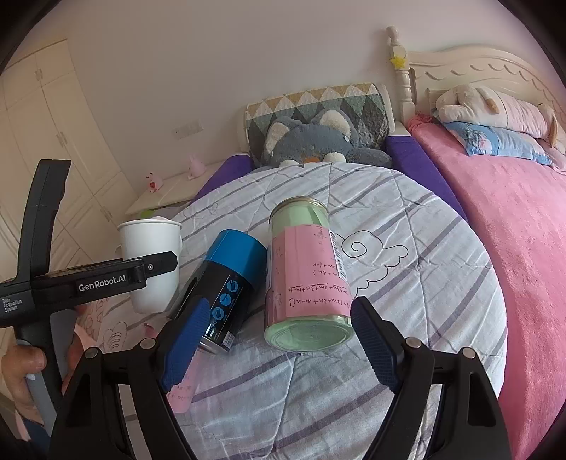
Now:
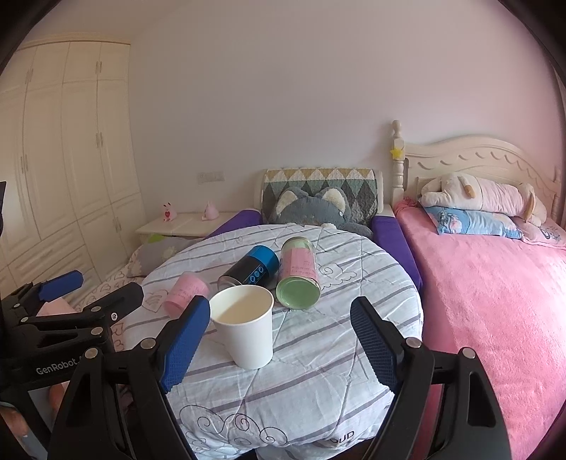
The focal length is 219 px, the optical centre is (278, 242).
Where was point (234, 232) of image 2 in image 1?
[207, 197]
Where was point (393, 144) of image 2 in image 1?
[392, 52]
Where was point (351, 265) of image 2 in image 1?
[394, 231]
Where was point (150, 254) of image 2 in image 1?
hidden
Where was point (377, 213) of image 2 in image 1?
[390, 133]
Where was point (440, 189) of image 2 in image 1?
[458, 102]
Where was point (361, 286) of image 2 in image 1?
[421, 278]
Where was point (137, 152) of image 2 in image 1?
[105, 134]
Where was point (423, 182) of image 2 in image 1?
[435, 94]
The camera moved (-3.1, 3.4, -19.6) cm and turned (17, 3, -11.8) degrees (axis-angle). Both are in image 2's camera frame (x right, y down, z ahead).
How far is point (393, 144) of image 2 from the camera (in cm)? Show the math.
Same point in image 1: (392, 52)
Lens distortion: too large to triangulate
Estimated depth ≈ 103.6 cm
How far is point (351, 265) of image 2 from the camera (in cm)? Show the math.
Same point in image 1: (394, 231)
Lens distortion: too large to triangulate
Estimated depth ≈ 41.8 cm
